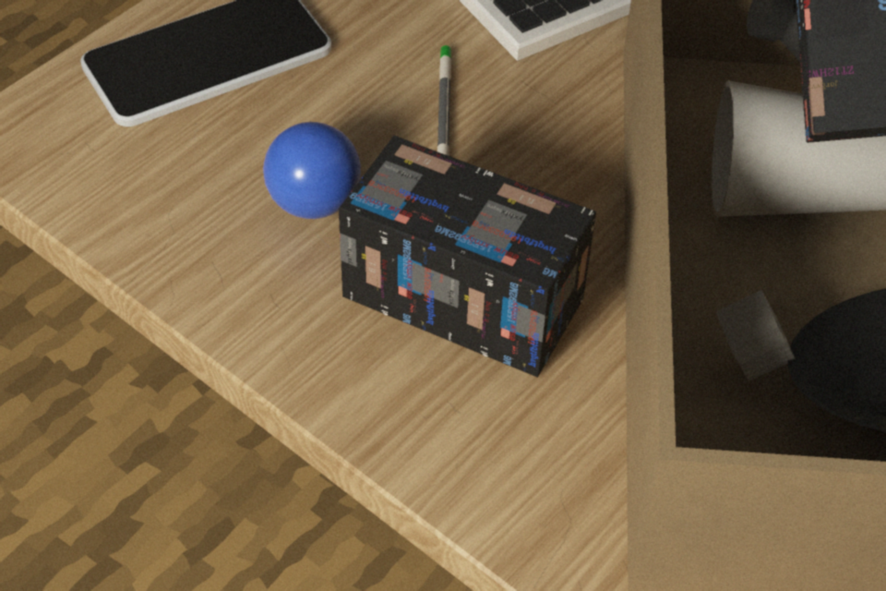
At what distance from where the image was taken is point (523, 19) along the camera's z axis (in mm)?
1001

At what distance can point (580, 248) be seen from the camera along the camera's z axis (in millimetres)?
815

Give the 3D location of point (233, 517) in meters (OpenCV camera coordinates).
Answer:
(-0.243, 0.258, 1.778)

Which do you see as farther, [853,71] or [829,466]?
[853,71]

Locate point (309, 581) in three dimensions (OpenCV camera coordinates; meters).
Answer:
(-0.151, 0.323, 1.727)

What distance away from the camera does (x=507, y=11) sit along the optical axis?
1.005 m

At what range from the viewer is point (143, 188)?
0.921 meters

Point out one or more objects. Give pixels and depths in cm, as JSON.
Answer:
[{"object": "ball", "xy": [311, 170], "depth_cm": 86.6}, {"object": "pen", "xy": [444, 100], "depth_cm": 96.5}]

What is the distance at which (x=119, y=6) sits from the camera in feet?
7.692

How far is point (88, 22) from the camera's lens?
2.320 m

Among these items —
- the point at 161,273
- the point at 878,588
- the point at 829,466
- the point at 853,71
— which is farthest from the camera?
the point at 161,273

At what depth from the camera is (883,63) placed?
30.76 inches

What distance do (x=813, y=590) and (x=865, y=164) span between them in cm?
25.4

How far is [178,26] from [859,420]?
1.692 ft

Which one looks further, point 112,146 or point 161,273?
point 112,146

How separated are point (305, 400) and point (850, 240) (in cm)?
33.7

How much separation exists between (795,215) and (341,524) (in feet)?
3.192

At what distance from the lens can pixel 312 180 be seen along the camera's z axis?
0.867 m
